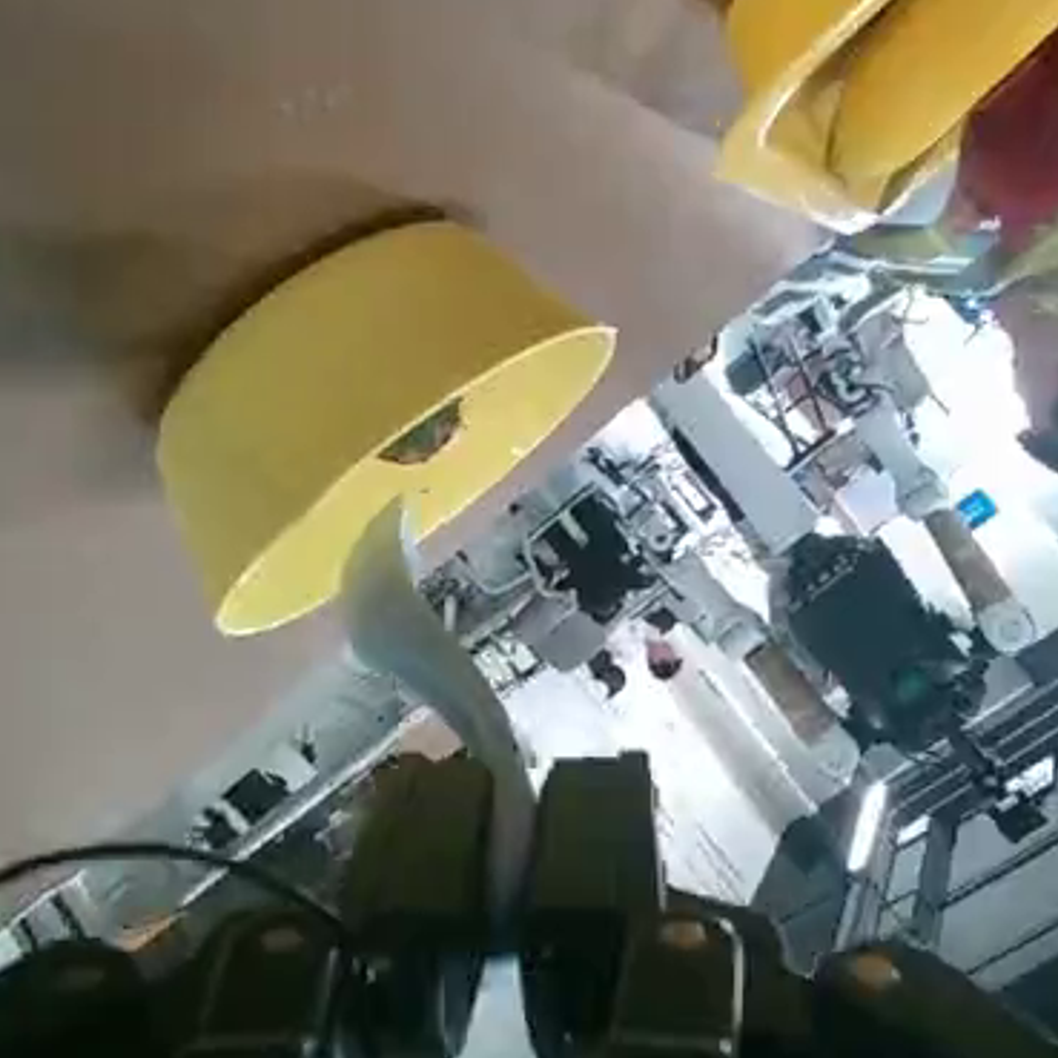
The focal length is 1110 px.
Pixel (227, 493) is 3 centimeters above the table.
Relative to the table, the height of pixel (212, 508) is 3 centimeters.
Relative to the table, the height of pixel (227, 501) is 3 centimeters.
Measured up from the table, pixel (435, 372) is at 4 centimeters.
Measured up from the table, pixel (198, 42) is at 0 centimeters.
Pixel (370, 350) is 3 centimeters above the table.
